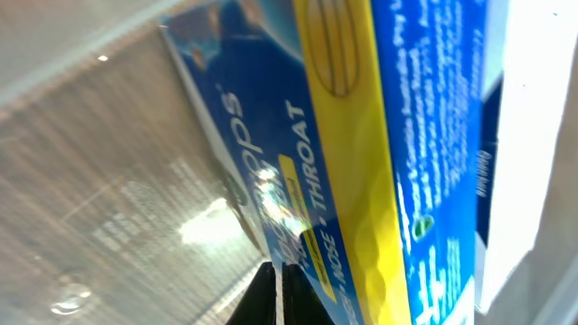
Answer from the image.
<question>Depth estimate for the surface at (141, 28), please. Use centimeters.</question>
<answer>Approximately 9.4cm.</answer>
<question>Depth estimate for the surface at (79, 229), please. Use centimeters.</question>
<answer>Approximately 10.1cm.</answer>
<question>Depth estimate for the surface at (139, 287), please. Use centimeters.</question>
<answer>Approximately 12.0cm.</answer>
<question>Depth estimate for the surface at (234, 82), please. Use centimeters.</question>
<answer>Approximately 8.1cm.</answer>
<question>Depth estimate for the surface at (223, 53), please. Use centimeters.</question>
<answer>Approximately 8.0cm.</answer>
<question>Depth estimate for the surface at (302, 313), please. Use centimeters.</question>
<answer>Approximately 6.1cm.</answer>
